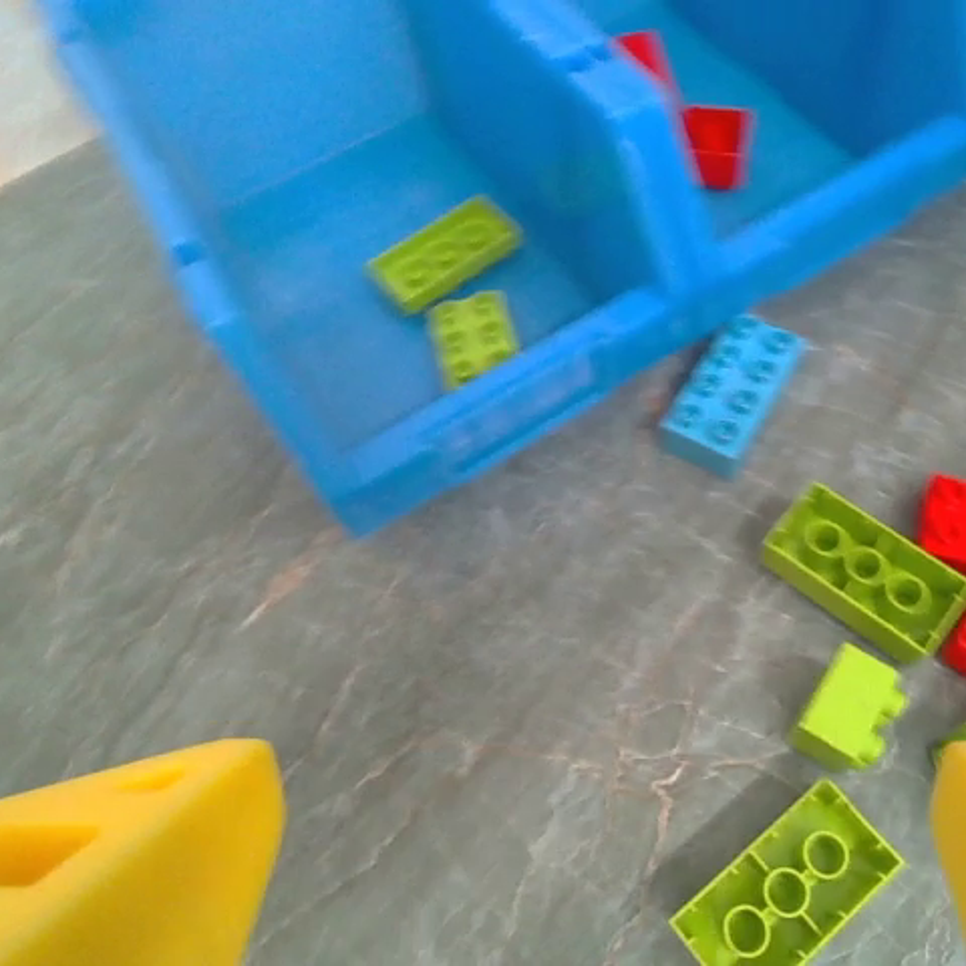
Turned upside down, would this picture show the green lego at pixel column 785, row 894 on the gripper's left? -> yes
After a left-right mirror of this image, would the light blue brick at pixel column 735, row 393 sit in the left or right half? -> left
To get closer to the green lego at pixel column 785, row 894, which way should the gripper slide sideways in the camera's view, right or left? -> right
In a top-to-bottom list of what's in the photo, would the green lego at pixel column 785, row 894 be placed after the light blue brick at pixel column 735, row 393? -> yes
